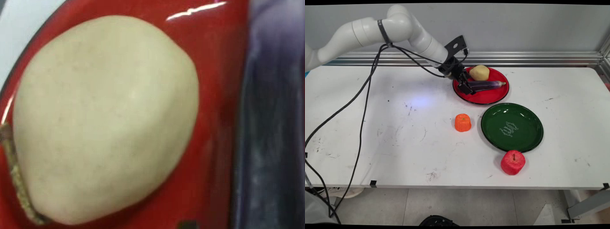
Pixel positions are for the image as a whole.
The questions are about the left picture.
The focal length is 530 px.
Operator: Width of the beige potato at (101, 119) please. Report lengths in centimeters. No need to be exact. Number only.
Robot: 8
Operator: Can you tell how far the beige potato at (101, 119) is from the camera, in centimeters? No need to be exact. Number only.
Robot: 20
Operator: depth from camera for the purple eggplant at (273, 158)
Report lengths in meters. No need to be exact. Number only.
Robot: 0.22
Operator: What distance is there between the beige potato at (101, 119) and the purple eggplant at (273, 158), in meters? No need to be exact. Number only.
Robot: 0.07
